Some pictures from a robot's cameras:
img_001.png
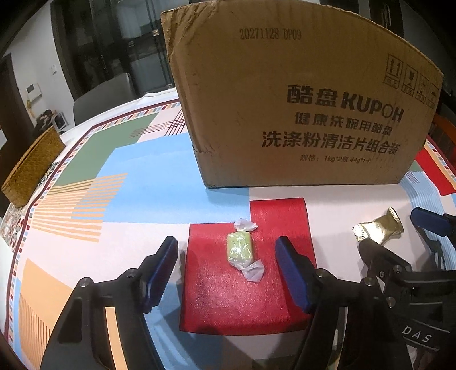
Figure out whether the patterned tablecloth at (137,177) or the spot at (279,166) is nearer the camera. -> the spot at (279,166)
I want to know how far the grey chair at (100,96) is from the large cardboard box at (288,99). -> 0.815 m
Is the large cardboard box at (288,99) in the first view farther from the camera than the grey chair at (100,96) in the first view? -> no
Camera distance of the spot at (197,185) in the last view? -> 0.170 m
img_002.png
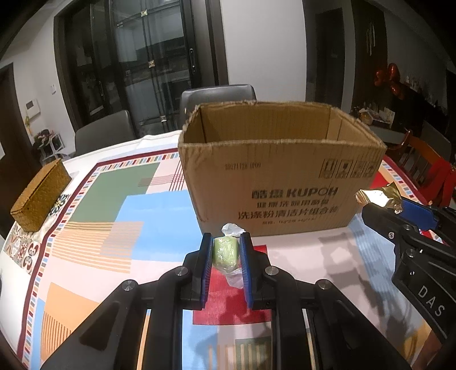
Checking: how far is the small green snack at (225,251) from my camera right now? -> 0.112 m
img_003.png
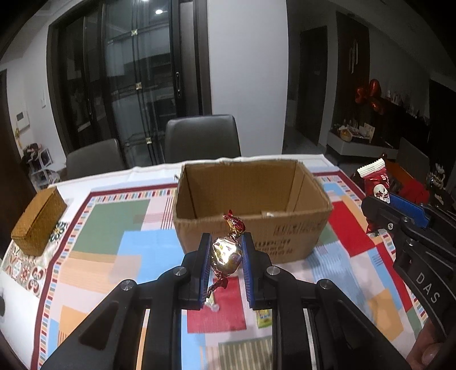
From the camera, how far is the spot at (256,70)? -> 1.038 m
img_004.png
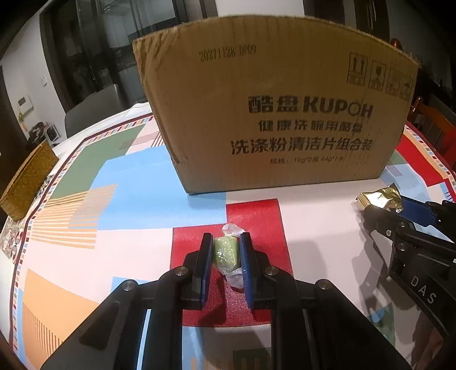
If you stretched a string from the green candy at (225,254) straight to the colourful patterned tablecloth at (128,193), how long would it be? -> 0.152 m
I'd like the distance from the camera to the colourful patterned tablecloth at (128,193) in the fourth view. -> 0.195 m
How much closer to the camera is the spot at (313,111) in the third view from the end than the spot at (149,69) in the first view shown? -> 0.817 m
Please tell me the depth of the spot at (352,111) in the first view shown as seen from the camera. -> 0.085 m
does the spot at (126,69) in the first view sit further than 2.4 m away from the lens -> no
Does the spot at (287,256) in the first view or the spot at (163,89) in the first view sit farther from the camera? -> the spot at (163,89) in the first view
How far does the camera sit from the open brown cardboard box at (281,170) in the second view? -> 0.159 m
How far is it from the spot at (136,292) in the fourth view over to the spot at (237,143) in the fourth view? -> 0.115 m
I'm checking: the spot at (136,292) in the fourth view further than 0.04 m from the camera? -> yes
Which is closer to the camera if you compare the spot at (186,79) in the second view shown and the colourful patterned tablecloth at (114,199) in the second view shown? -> the colourful patterned tablecloth at (114,199) in the second view shown
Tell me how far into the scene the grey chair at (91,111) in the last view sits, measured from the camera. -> 0.538 m
